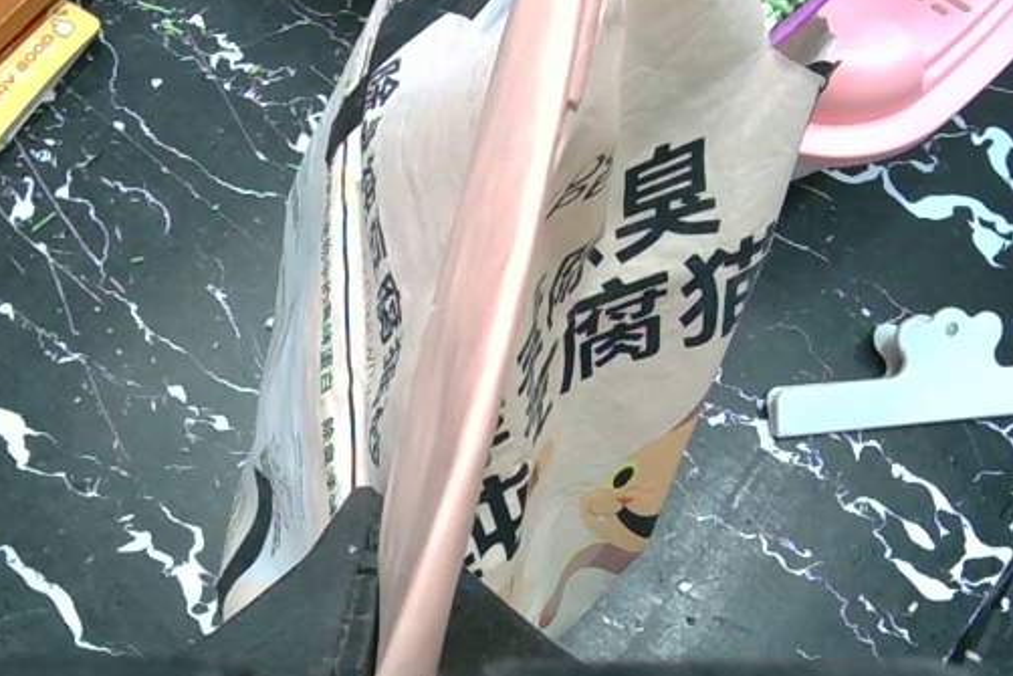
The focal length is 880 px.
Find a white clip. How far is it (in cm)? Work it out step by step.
Pixel: (949, 384)
Edges: (937, 312), (947, 421)
Span in the image = √((947 - 937)² + (421 - 312)²) = 109 px
True span ≈ 4.5 cm
Depth = focal length × true span / span in the image = 880 × 4.5 / 109 = 36.3 cm
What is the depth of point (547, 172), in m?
0.090
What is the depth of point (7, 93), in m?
0.378
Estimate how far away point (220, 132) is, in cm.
38.9
